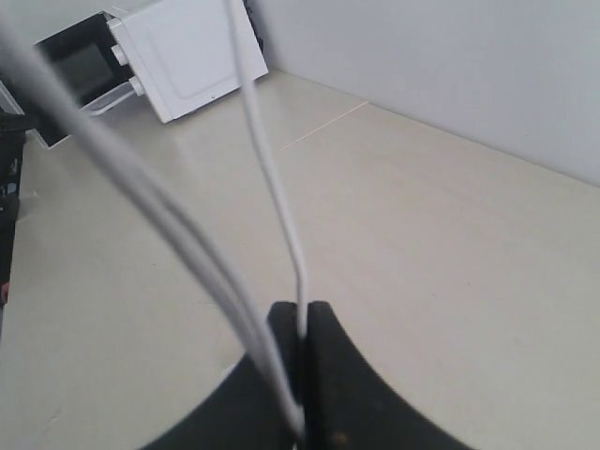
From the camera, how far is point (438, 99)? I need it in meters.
0.695
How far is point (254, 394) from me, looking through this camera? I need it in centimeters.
7.5
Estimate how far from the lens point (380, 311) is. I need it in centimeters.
47.6
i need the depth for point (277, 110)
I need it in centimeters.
99.6
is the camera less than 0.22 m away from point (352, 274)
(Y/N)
N
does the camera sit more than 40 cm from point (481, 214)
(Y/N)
Y
